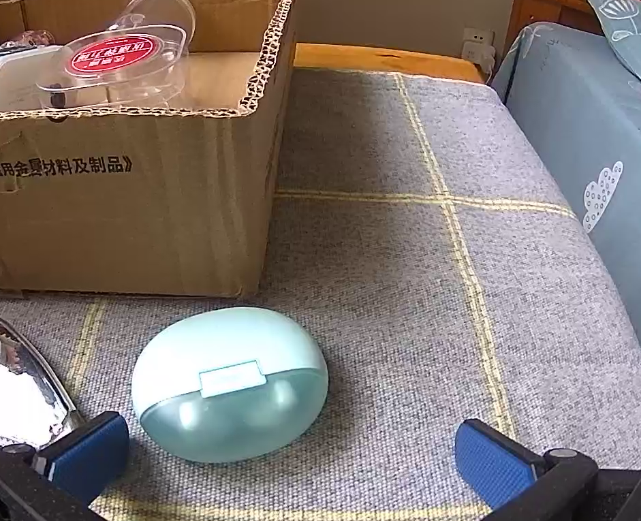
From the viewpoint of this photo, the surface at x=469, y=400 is 6.3 in away.
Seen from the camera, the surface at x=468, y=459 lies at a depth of 4.8 in.
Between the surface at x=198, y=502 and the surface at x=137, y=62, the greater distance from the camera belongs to the surface at x=137, y=62.
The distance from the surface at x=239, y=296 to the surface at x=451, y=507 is 4.0 in.
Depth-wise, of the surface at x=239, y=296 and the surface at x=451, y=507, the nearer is the surface at x=451, y=507.
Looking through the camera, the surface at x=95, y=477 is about 4.0 in away.
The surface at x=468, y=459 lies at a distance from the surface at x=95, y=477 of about 3.7 in.
